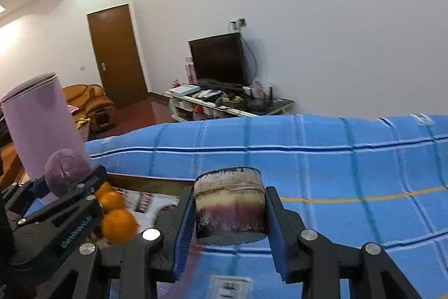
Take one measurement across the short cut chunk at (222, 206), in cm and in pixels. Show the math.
Physical span ≈ 3.5 cm
Edge pixels: (195, 208), (265, 204)
Span in the image = √((265 - 195)² + (208 - 204)²) = 70 px
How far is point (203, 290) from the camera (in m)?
0.171
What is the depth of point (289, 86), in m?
1.542
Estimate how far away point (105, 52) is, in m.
3.534
